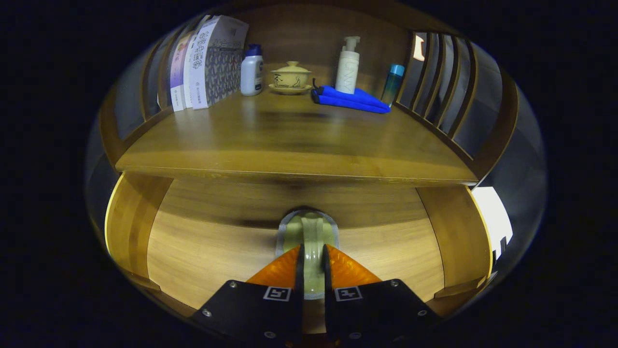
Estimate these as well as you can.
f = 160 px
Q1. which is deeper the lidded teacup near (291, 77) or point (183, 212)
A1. lidded teacup near (291, 77)

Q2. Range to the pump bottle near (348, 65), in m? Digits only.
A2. 0.235

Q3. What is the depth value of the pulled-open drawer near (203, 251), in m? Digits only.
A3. 0.146

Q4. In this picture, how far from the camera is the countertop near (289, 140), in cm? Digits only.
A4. 14.1

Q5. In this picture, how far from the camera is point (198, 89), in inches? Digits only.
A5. 6.4

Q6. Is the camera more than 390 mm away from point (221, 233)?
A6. No.

